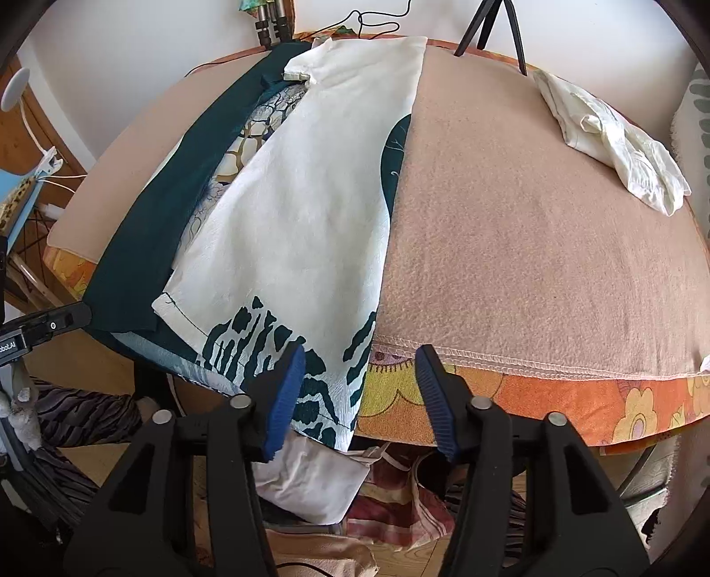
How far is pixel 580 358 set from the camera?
12.2 centimetres

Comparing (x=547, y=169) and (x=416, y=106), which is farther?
(x=416, y=106)

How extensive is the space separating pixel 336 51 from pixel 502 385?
44.3 centimetres

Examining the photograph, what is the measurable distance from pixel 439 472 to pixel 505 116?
0.517 metres

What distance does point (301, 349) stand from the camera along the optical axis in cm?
11.2

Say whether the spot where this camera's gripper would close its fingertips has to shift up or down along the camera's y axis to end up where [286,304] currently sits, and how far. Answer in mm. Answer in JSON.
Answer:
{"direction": "up", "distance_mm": 23}

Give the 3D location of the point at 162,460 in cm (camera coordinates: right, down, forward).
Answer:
(-5.0, 4.6, 4.6)

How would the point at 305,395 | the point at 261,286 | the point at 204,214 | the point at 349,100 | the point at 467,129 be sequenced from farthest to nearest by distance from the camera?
the point at 349,100
the point at 467,129
the point at 204,214
the point at 261,286
the point at 305,395

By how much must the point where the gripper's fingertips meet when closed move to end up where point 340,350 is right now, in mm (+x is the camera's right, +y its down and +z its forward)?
(-9, -1, 5)

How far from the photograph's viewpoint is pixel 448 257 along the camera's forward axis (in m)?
0.155

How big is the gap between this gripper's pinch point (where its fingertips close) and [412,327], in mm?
32

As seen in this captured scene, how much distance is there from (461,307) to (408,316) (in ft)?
0.099

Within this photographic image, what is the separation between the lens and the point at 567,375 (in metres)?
0.119

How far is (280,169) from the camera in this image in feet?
0.629

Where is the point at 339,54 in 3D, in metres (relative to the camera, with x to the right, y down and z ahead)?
(-0.025, -0.329, 0.297)

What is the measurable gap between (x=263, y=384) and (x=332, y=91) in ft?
0.961

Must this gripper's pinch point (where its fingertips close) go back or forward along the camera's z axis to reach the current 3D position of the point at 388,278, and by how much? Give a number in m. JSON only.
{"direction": "forward", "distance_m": 0.022}

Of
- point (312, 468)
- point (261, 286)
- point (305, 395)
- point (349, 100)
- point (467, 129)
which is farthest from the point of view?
point (312, 468)

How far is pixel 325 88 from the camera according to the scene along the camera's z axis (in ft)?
0.825

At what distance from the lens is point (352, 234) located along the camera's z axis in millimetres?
164

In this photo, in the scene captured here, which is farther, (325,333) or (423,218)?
(423,218)

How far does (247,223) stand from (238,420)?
0.457 feet

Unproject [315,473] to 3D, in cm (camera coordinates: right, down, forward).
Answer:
(-6.8, 32.3, 37.2)

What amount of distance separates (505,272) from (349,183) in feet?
0.387

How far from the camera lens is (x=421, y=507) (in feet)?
1.113

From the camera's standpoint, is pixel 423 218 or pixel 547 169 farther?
pixel 547 169

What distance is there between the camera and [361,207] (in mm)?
172
